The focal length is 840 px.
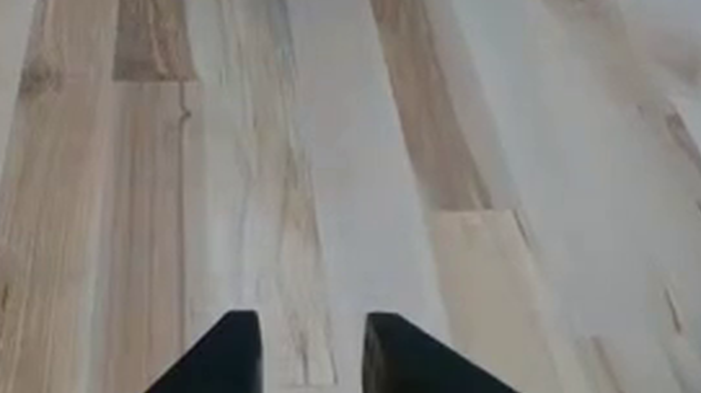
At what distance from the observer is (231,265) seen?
0.323 meters

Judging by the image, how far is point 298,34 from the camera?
0.424 m

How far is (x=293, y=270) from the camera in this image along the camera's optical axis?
0.325 m

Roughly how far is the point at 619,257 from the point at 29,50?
0.925ft

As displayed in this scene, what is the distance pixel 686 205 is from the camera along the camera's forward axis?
0.375 metres

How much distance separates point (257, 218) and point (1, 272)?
103 millimetres

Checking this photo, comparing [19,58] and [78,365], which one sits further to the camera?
[19,58]

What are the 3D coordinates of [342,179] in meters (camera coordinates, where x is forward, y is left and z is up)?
(0.361, 0.005, 0.007)

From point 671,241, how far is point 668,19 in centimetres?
15.8

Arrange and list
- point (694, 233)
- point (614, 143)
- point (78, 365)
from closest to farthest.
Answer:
point (78, 365) → point (694, 233) → point (614, 143)

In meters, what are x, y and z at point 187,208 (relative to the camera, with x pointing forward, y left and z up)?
(0.340, 0.068, -0.005)

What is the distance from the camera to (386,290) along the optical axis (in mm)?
325

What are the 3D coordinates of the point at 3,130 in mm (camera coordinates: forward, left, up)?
(356, 154, 29)

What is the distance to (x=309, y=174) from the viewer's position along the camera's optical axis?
1.182ft

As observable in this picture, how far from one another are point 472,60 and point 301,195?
12.6 centimetres

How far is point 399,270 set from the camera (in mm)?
332

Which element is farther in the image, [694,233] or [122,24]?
[122,24]

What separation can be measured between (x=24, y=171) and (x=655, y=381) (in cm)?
25.8

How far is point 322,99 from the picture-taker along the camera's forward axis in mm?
393

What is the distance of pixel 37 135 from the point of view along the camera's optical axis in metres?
0.356

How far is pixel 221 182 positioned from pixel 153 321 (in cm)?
7.4

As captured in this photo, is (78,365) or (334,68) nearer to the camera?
(78,365)

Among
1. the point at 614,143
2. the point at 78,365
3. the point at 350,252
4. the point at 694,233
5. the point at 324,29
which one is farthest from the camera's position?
the point at 324,29
